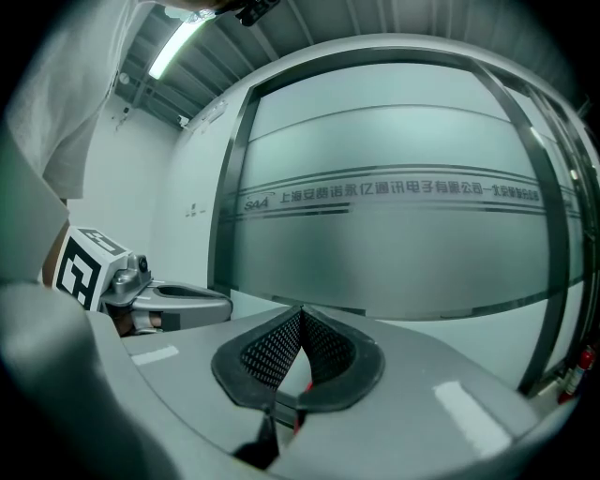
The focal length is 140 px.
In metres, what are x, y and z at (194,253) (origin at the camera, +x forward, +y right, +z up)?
(0.888, -0.789, -0.125)

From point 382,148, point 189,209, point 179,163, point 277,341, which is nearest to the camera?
point 277,341

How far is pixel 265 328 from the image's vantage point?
6.8 cm

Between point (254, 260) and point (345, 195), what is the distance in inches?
22.48

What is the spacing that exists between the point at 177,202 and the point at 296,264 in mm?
1458

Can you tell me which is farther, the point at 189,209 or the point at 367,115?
the point at 189,209

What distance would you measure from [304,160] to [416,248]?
2.191 feet

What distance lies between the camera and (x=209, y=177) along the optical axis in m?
0.939

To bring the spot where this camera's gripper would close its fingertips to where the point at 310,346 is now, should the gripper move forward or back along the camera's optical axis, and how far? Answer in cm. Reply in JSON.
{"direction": "back", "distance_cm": 2.1}

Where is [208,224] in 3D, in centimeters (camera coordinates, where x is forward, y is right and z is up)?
(84.8, -62.8, 8.1)

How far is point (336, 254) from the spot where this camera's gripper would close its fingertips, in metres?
0.498

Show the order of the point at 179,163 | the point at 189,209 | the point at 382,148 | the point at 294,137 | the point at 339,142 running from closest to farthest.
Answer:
1. the point at 382,148
2. the point at 339,142
3. the point at 294,137
4. the point at 189,209
5. the point at 179,163

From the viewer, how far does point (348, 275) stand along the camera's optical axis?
552mm

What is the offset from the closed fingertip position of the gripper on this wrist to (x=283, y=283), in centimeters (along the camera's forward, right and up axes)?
(55.7, -8.3, -17.6)

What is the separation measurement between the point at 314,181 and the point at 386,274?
1.712 feet

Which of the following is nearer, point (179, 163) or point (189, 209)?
point (189, 209)

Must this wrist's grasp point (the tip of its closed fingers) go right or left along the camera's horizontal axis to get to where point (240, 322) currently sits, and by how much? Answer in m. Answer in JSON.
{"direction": "left", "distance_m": 0.029}

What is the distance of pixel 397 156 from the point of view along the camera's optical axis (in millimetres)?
510

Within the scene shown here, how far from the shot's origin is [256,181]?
81.6 centimetres

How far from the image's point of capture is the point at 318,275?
0.602 metres

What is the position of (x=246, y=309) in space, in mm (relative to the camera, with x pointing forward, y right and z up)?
(731, -323, -423)

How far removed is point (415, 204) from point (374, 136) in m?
0.386

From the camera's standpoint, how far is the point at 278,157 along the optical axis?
2.531 ft

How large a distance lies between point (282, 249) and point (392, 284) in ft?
1.659

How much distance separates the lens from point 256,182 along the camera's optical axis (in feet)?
2.668

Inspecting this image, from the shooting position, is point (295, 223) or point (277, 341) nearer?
point (277, 341)

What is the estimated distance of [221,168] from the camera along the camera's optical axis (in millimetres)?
836
